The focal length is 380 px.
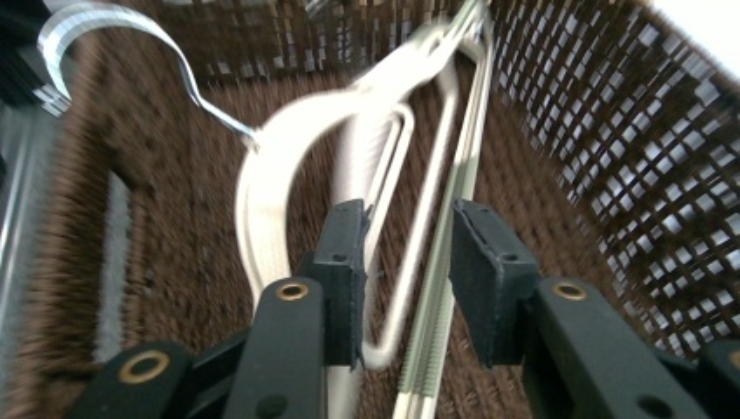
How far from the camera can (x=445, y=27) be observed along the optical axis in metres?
0.296

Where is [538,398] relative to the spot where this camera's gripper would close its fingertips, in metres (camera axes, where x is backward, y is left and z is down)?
(0.045, -0.021, 0.027)

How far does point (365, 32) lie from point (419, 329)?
22.5cm

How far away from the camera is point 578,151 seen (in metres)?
0.255

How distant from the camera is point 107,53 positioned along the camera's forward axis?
0.158m

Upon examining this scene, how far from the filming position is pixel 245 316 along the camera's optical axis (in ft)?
0.693

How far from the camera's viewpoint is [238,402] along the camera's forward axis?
0.048 m

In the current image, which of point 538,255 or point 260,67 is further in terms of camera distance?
point 260,67

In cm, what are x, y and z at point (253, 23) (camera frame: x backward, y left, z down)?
(-26.8, 8.3, -13.3)

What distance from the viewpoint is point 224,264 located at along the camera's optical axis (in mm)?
225

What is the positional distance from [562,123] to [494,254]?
22.5 cm

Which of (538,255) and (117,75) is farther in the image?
(538,255)

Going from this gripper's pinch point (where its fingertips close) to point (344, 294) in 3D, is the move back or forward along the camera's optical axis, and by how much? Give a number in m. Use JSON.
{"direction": "back", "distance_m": 0.036}

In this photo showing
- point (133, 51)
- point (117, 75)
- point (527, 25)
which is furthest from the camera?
point (527, 25)

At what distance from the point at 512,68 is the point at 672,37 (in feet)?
0.430

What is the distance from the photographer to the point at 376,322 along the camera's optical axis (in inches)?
8.88

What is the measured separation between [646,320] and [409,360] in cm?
14.3

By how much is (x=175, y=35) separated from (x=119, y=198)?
0.160m

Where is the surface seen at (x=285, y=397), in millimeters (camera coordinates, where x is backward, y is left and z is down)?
(-48, 11, 24)

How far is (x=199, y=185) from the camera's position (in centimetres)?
24.9

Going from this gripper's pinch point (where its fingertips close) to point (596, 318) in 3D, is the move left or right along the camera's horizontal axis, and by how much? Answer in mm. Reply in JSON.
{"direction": "right", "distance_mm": 28}

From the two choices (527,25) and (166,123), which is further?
(527,25)

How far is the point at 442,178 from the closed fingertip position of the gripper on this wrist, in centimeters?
16.9

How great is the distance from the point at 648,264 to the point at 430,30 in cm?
21.9

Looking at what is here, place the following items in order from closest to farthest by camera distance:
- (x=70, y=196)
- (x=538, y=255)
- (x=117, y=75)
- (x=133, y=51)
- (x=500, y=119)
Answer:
(x=70, y=196), (x=117, y=75), (x=133, y=51), (x=538, y=255), (x=500, y=119)

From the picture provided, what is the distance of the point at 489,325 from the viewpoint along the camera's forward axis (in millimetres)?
79

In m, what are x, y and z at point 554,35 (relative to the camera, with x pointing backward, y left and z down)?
(-0.255, -0.125, -0.118)
